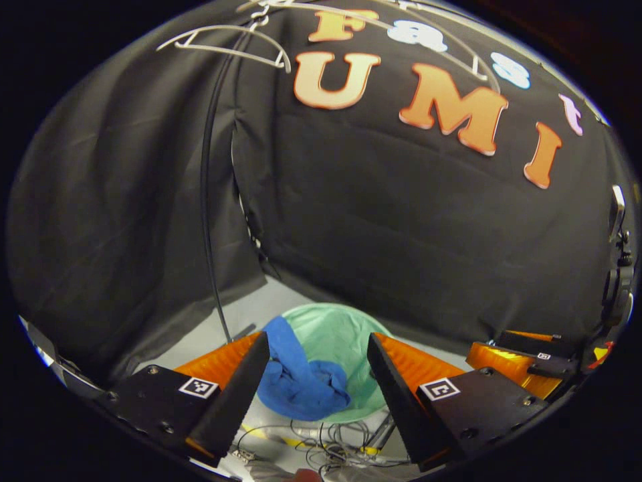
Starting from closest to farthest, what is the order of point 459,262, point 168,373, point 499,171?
point 168,373
point 499,171
point 459,262

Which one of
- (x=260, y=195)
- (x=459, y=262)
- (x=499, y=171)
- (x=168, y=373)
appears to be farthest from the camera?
(x=260, y=195)

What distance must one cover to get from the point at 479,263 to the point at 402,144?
57.4cm

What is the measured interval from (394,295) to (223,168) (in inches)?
38.21

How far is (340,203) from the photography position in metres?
0.781

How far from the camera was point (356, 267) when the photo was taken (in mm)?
871

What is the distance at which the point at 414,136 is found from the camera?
575 millimetres

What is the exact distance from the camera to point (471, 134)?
1.587 feet

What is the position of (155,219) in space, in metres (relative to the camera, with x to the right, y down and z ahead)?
(-0.609, -0.093, 0.611)

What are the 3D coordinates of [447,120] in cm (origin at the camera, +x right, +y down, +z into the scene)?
(40.6, -44.7, 49.8)

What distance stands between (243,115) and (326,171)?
19.36 inches

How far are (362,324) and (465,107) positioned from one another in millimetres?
863

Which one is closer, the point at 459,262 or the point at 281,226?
the point at 459,262

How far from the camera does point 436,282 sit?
2.497ft

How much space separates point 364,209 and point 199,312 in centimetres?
87.7

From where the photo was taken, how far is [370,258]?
828mm

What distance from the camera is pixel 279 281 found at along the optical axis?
1.051m

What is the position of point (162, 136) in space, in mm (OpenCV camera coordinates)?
(-547, -411, 496)

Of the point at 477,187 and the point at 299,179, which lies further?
the point at 299,179

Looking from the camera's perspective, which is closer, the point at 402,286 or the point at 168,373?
the point at 168,373

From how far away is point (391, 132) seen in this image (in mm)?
600

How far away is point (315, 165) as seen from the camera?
2.473ft

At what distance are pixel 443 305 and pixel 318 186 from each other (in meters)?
0.781
